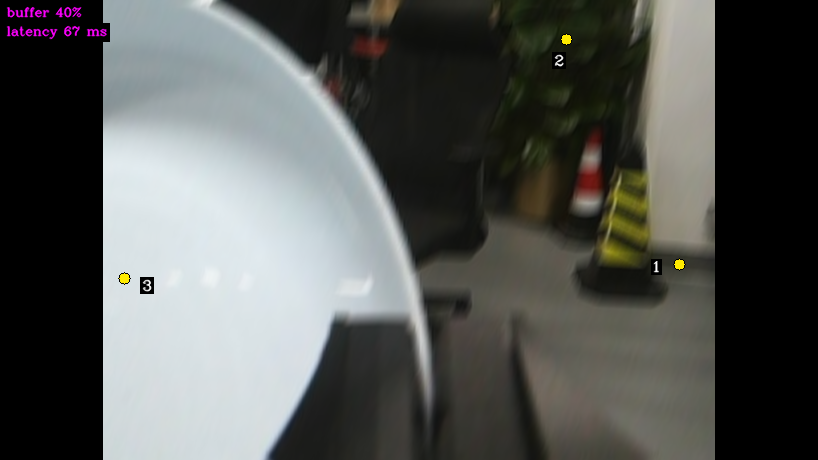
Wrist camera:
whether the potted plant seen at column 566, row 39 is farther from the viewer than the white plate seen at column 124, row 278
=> Yes.
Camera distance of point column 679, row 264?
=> 291 cm.
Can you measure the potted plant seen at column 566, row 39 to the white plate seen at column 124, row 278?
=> 306 cm.
